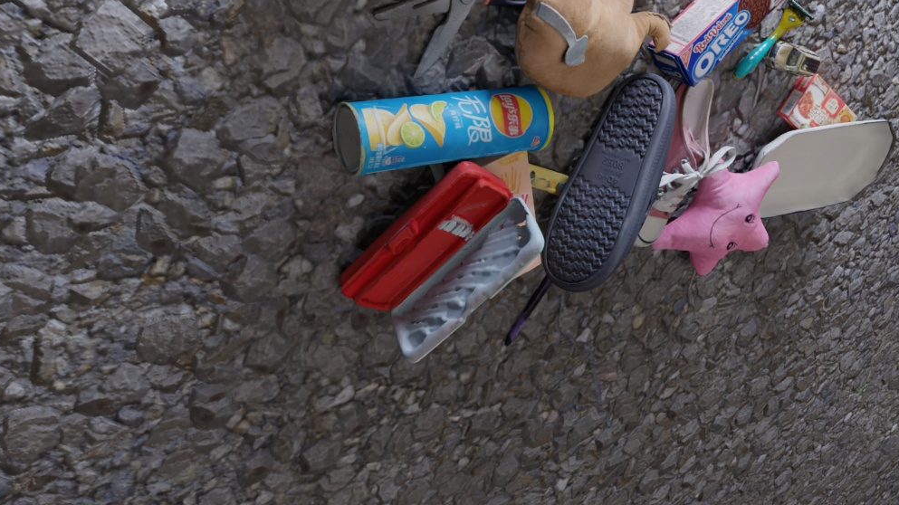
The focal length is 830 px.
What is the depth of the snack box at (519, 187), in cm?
91.8
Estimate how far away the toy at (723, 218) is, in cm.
114.2
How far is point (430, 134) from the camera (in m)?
0.781
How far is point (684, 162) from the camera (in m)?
0.985
